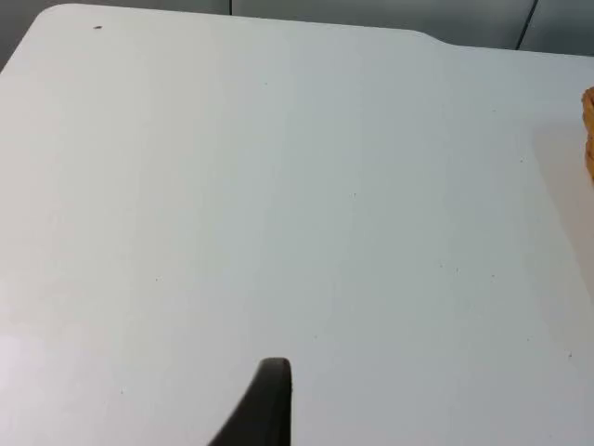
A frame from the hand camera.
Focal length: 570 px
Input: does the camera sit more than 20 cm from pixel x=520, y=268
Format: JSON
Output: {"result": true}
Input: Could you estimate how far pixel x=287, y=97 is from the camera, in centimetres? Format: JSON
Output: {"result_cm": 64.5}
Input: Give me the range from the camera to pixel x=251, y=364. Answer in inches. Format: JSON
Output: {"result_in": 16.8}
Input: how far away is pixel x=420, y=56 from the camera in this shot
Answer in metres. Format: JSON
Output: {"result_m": 0.718}
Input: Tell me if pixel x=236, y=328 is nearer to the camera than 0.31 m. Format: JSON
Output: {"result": false}
